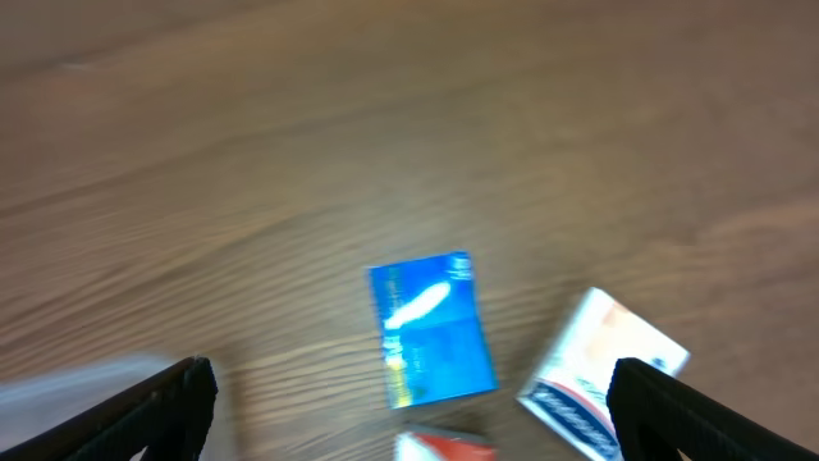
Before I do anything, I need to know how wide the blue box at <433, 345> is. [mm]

77 millimeters

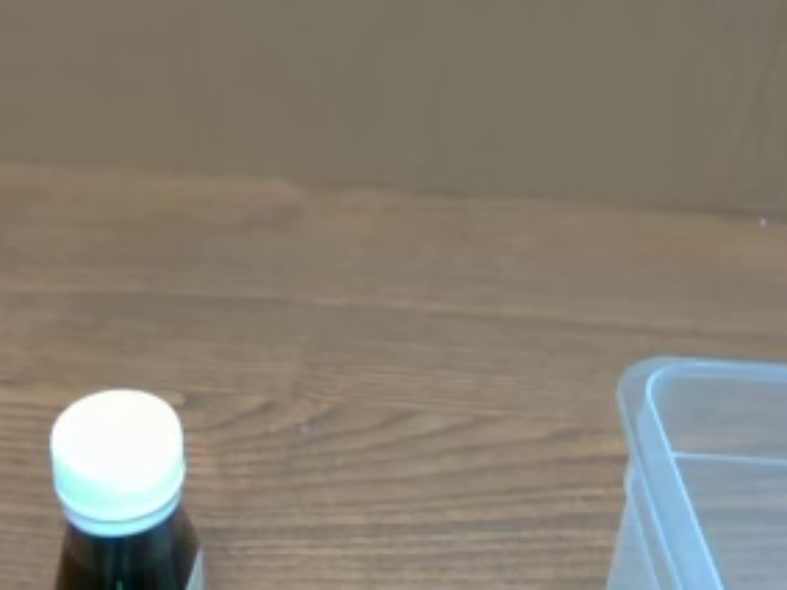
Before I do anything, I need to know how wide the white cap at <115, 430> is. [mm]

28 millimeters

